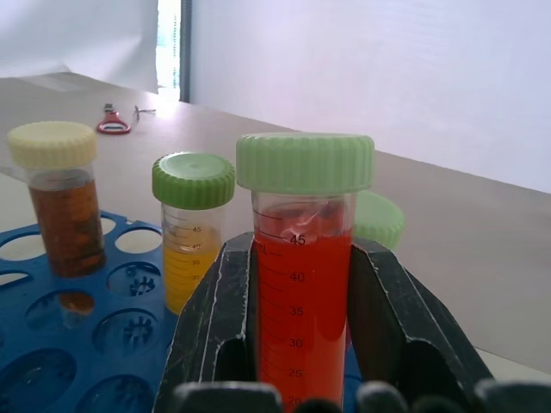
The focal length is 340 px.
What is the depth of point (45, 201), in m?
0.159
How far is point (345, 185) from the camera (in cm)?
7.4
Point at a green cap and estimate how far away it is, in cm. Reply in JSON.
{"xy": [294, 163], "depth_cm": 7.3}
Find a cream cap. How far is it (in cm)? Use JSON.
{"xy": [40, 145], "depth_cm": 14.6}
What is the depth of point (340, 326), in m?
0.091
